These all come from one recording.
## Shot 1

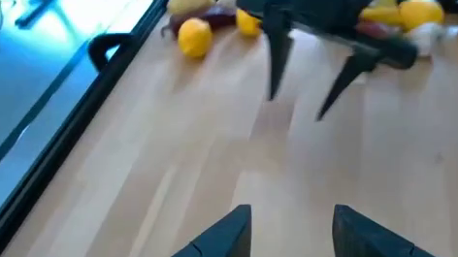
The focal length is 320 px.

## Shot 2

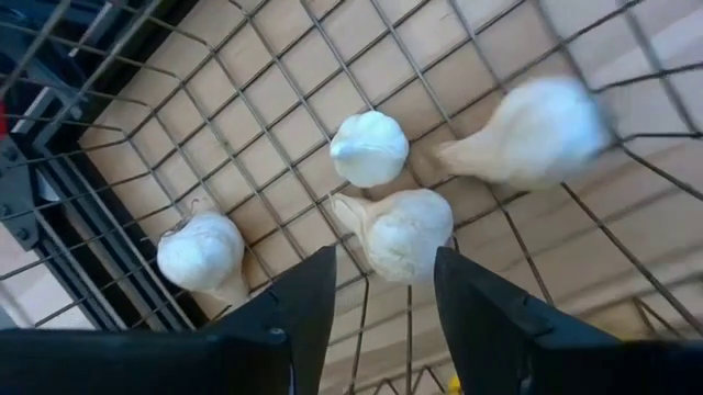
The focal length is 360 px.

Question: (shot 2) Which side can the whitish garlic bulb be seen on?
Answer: left

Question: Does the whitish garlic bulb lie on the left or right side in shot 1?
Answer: right

